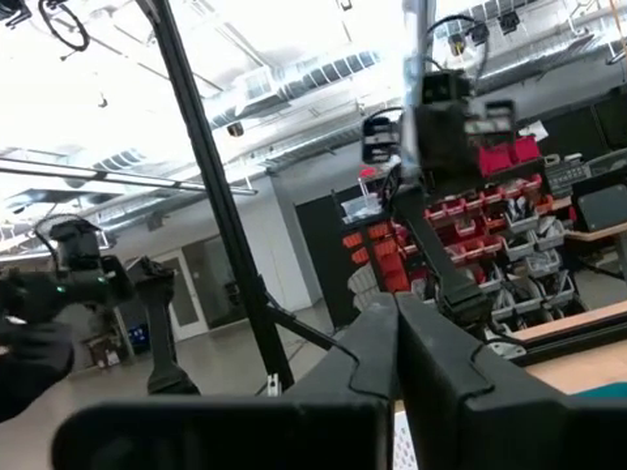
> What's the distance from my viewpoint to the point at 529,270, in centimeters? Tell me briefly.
219 cm or so.
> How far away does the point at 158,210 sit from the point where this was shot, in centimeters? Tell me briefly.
Roughly 533 cm from the viewpoint.
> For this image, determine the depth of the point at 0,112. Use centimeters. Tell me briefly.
Estimated at 344 cm.
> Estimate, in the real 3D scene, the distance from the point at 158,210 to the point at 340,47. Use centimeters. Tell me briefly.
Close to 294 cm.
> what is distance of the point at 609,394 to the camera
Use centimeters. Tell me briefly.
It's 42 cm away.
